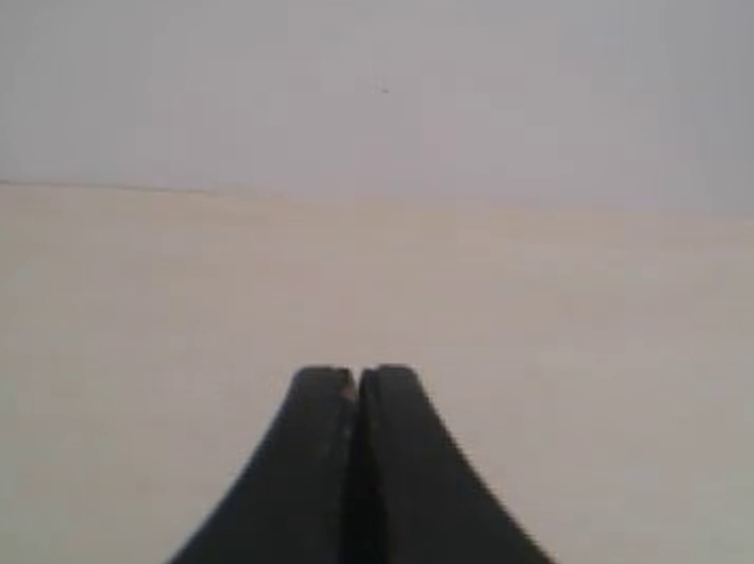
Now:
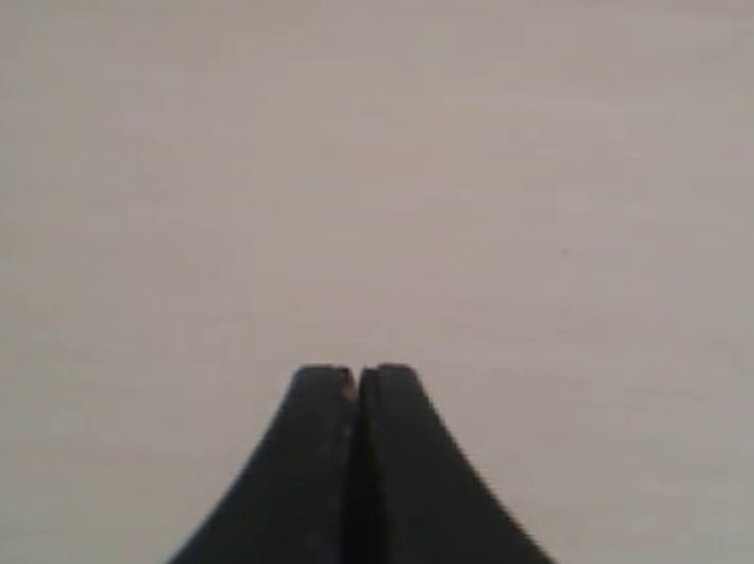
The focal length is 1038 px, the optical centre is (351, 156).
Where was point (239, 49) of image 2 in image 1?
[248, 314]
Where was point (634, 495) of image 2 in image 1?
out of view
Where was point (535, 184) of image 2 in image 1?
[547, 460]
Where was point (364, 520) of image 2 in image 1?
on the gripper
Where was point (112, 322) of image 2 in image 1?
out of view
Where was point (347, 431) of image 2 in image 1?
on the gripper
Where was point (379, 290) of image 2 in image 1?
out of view
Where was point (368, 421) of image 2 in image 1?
on the gripper
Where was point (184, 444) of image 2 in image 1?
out of view
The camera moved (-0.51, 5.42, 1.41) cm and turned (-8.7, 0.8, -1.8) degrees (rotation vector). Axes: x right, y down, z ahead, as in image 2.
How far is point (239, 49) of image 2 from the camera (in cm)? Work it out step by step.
In image 1: (248, 314)
Lens distortion: small
With the camera's turn undone = (248, 314) rotated by (8.7, -0.8, 1.8) degrees = (232, 152)
Parallax in y = 152 - 49 = 103 px
Pixels from centre = 152 - 156 = -4 px
Depth = (focal length * move down - pixels from centre * move ahead) / parallax = (1038 * 5.42 - (-4) * 1.41) / 103 = (5625.96 - (-5.64)) / 103 = 5631.6 / 103 = 54.7 cm
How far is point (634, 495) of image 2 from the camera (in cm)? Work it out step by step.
In image 1: out of view, so can't triangulate
Depth by eye: about 33.4 cm
